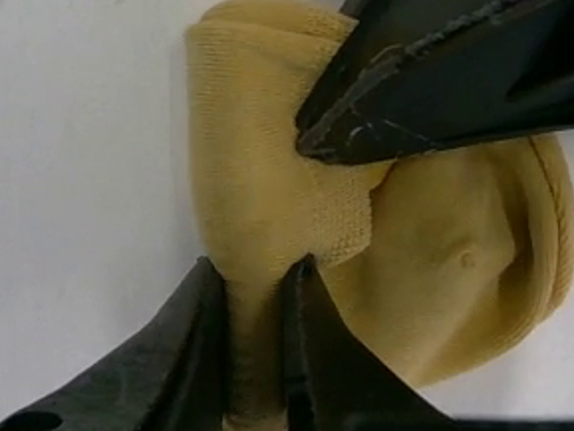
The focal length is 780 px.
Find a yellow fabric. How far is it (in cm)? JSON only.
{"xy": [441, 251], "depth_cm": 14.2}
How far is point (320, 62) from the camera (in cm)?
12.8
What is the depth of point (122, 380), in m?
0.088
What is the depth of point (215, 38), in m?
0.129
